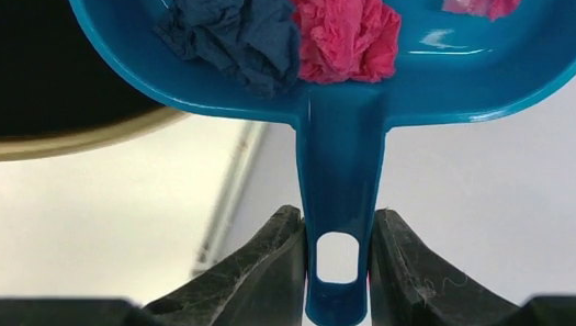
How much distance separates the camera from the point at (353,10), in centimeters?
approx. 9.5 cm
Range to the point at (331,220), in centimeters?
approx. 11.9 cm
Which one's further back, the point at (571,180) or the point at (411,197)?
the point at (411,197)
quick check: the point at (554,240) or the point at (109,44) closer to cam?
the point at (109,44)
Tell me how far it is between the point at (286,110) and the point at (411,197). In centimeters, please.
approx. 28.2 cm
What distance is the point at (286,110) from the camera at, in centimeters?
approx. 10.5 cm
